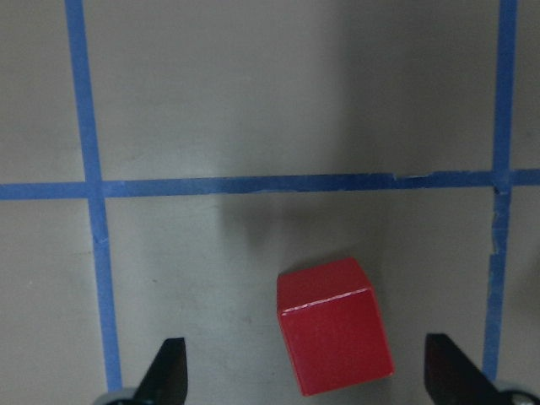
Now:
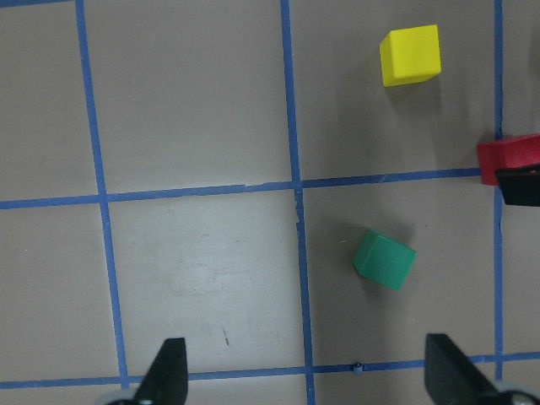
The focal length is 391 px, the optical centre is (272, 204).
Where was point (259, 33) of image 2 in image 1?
out of view
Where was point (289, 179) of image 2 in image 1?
[487, 167]
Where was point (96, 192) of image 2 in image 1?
[82, 177]
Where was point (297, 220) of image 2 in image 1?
[493, 250]
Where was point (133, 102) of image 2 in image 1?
out of view
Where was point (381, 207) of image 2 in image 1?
out of view
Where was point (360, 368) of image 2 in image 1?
out of view
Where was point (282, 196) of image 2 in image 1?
[467, 199]
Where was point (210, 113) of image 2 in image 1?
[332, 13]
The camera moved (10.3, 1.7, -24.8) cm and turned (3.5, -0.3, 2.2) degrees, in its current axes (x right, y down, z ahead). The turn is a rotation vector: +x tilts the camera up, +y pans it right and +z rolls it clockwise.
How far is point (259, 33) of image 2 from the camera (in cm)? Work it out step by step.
In image 1: out of view, so can't triangulate
Estimated depth ≈ 45.5 cm
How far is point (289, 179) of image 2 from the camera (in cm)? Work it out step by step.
In image 1: (487, 167)
Lens distortion: small
Without the rotation = (487, 167) rotated by (-3.5, 0.3, -2.2) degrees = (488, 183)
Disparity in x = 488 − 289 = 199 px
Pixels from centre = 488 − 272 = 216 px
Depth = (focal length × move right − pixels from centre × move ahead) ÷ disparity = (391 × 10.3 − 216 × (-24.8)) ÷ 199 = (4027.3 − (-5356.8)) ÷ 199 = 9384.1 ÷ 199 = 47.2 cm
